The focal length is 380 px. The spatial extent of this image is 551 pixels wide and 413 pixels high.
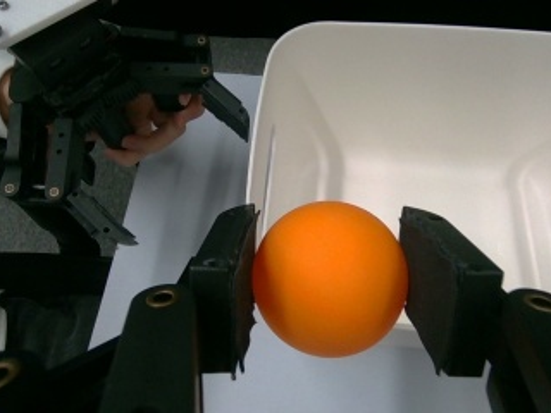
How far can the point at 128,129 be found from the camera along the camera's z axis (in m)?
0.293

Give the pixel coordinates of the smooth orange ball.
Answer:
[331, 277]

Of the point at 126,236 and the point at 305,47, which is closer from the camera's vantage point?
the point at 126,236

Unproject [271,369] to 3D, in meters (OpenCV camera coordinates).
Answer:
(-0.003, 0.126, 0.289)

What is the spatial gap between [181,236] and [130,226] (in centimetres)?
4.9

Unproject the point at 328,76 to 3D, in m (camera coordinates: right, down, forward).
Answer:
(0.038, -0.094, 0.268)

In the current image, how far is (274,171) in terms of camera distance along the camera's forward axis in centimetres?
27.0

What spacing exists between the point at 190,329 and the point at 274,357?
251 mm

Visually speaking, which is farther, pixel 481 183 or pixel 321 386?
pixel 481 183

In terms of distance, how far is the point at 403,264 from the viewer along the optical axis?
0.091 meters

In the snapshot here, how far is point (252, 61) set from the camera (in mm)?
1235

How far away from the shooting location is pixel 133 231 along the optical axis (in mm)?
341

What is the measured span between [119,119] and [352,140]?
0.192m

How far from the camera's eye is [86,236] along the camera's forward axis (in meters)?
0.586

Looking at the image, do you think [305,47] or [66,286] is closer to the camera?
[305,47]

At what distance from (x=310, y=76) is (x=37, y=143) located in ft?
0.583

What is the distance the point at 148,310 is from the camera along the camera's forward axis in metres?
0.066

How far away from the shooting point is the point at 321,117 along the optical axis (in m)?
0.310
